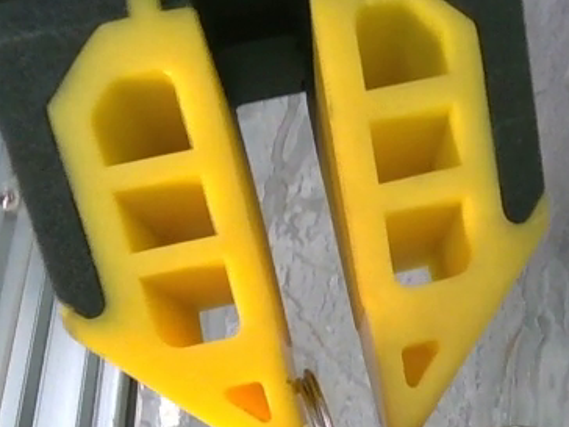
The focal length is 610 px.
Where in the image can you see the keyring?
[325, 426]

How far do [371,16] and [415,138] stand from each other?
16mm

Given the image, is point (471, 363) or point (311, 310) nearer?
point (471, 363)

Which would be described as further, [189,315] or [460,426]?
[460,426]

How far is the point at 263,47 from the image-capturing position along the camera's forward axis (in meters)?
0.118

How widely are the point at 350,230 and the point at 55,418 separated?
26.4cm

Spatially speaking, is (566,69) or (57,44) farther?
(566,69)

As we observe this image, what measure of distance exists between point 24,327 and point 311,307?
14.9 cm

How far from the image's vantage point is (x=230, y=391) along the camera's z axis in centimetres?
7.9

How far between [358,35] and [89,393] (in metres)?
0.266

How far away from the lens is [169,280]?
8.0 centimetres

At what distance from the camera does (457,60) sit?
77 millimetres

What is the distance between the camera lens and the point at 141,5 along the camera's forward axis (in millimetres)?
78

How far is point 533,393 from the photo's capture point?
0.878ft

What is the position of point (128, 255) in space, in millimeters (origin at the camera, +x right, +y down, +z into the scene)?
(-19, 5, 78)

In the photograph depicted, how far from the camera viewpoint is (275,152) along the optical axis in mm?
359

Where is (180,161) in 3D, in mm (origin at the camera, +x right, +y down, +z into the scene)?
(-13, -6, 77)

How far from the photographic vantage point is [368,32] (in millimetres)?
80
